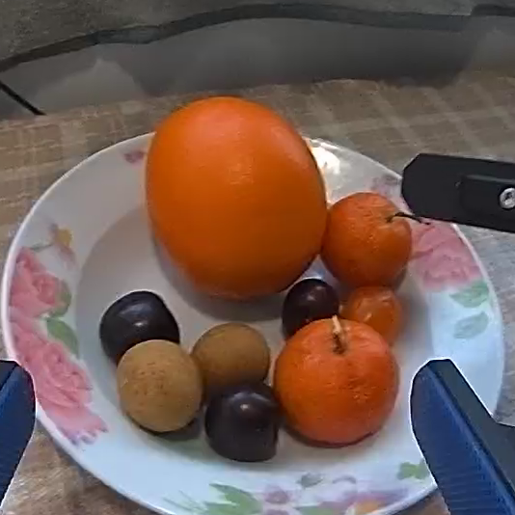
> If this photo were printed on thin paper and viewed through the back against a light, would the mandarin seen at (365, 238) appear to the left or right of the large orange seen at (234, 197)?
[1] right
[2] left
2
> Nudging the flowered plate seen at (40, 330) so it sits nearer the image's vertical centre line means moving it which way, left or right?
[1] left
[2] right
2
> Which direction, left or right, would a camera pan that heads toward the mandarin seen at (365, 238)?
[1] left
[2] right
2
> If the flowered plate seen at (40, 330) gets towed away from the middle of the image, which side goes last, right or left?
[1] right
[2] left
1
